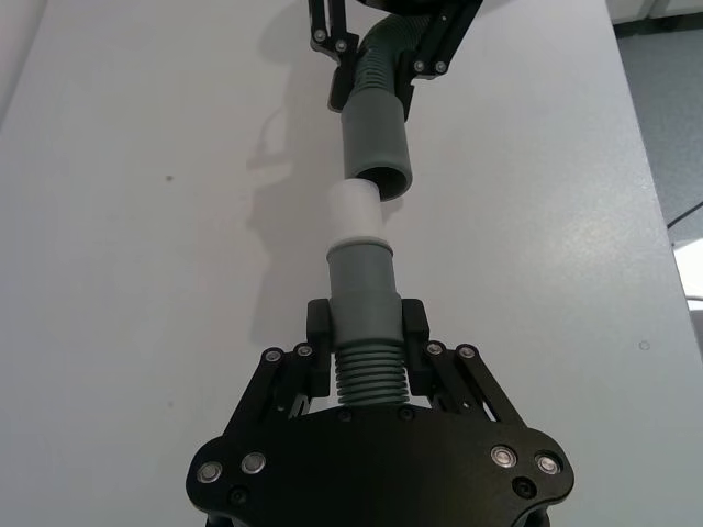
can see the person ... no
dist pixel (98, 114) to pixel (325, 328) (inches) ... 12.3
camera-to-pixel (580, 257) distance (inches) ... 10.0
depth reading for the plain cuff (inches) ... 6.8
